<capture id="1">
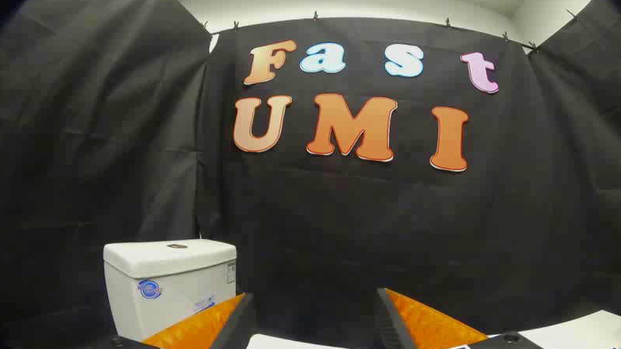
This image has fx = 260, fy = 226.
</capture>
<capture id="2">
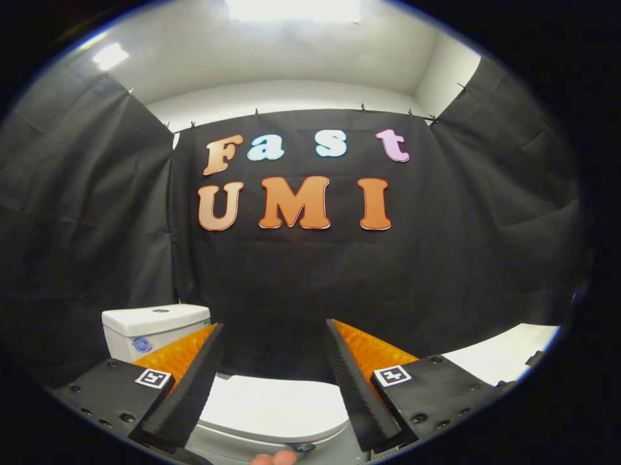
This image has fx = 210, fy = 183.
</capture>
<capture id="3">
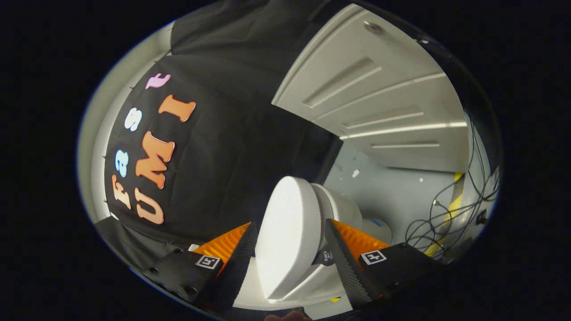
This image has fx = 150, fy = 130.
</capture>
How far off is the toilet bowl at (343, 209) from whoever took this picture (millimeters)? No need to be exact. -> 320 millimeters
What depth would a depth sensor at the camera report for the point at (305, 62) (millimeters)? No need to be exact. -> 191 millimeters
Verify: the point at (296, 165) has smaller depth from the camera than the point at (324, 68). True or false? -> false
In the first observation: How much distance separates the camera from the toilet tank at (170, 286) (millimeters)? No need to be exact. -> 464 millimeters
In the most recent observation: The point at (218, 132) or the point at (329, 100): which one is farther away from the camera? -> the point at (218, 132)
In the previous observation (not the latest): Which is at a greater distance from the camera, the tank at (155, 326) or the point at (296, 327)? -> the point at (296, 327)
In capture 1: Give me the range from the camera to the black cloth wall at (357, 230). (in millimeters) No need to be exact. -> 1048 millimeters
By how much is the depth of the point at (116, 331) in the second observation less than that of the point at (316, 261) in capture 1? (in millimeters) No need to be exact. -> 773 millimeters
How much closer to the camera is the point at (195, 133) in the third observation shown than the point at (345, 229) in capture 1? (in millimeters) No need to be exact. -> 234 millimeters
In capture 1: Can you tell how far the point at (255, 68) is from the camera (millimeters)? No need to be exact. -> 1244 millimeters
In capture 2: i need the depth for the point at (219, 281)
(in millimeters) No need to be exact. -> 1100 millimeters
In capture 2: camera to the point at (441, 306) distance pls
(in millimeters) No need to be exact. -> 1003 millimeters
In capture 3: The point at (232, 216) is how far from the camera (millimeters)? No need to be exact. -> 998 millimeters
